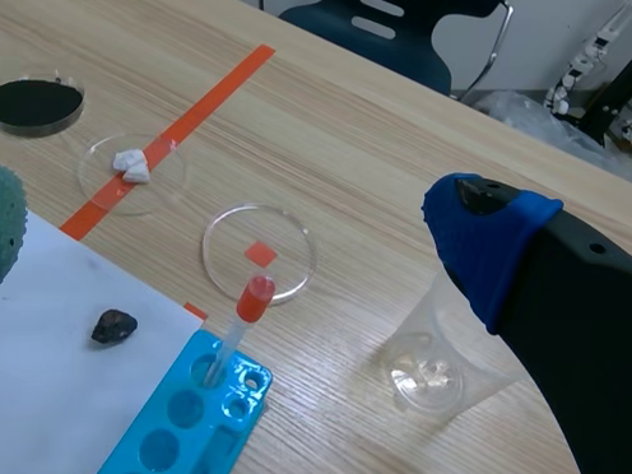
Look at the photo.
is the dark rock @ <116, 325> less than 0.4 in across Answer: no
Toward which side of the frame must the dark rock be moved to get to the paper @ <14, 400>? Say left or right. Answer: left
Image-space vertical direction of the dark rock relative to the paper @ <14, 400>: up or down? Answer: up
